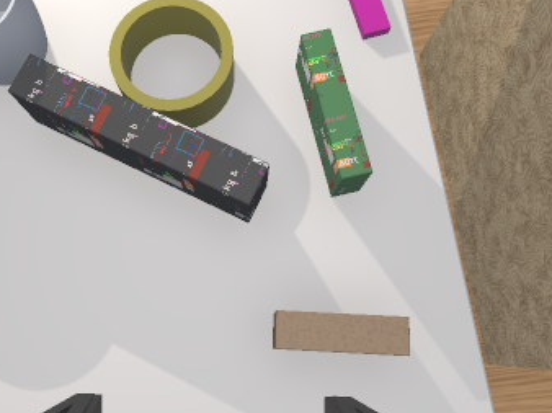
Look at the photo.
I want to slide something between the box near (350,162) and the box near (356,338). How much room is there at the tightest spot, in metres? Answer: 0.089
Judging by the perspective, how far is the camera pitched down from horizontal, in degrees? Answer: 78
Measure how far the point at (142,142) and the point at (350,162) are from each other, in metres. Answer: 0.143
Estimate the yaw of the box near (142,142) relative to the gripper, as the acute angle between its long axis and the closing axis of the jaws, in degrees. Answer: 26
